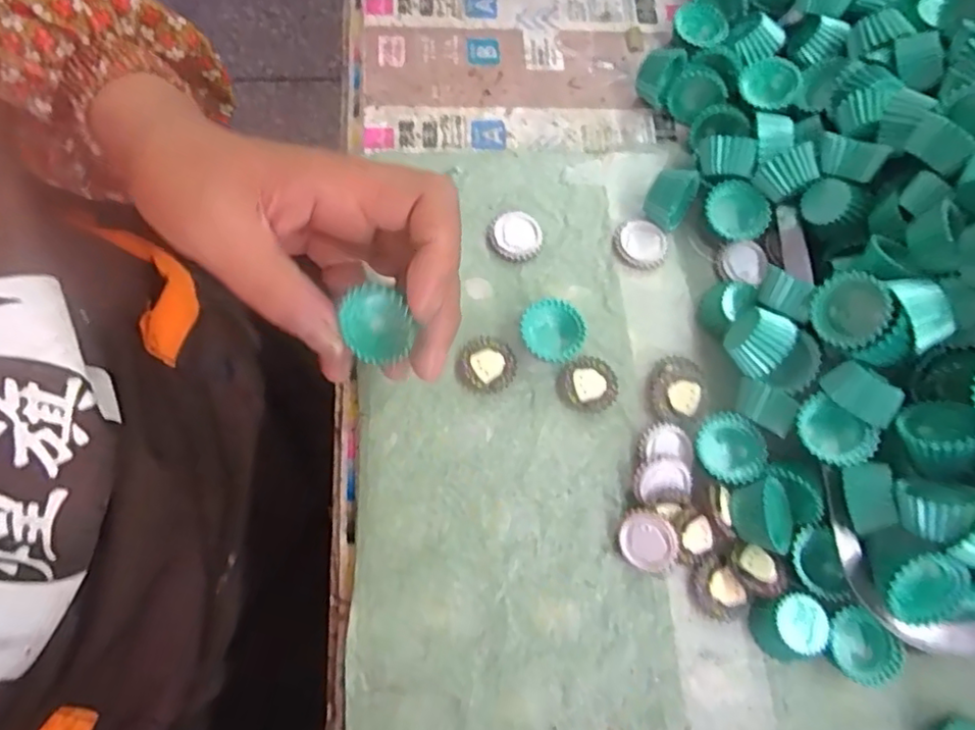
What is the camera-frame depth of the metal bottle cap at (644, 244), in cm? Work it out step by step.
Edge pixels: (613, 244), (668, 244)
True size parallel to the image plane ≈ 3.0 cm
Apparent size = 668 - 613 = 55 px
Focal length ≈ 630 px
Depth = focal length * true size / apparent size = 630 * 3.0 / 55 = 34.4 cm
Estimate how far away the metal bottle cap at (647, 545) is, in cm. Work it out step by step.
Edge pixels: (648, 509), (648, 572)
True size parallel to the image plane ≈ 2.9 cm
Apparent size = 572 - 509 = 63 px
Depth = focal length * true size / apparent size = 630 * 2.9 / 63 = 29.0 cm
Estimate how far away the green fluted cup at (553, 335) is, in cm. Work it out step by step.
Edge pixels: (519, 330), (587, 330)
True size parallel to the image plane ≈ 3.4 cm
Apparent size = 587 - 519 = 68 px
Depth = focal length * true size / apparent size = 630 * 3.4 / 68 = 31.5 cm
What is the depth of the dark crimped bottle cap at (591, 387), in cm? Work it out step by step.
Edge pixels: (557, 384), (617, 384)
True size parallel to the image plane ≈ 3.1 cm
Apparent size = 617 - 557 = 60 px
Depth = focal length * true size / apparent size = 630 * 3.1 / 60 = 32.5 cm
